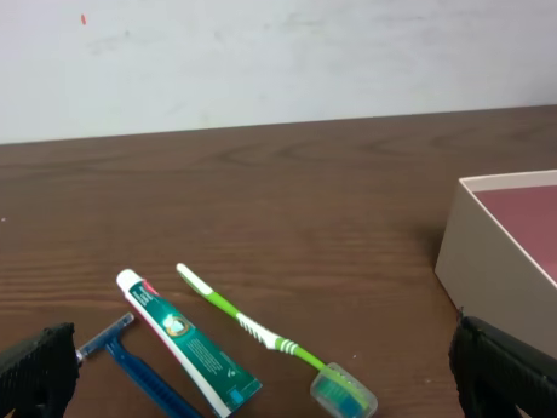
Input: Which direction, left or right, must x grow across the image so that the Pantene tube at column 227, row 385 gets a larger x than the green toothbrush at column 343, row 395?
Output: Left.
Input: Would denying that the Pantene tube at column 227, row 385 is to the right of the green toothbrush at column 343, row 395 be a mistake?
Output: No.
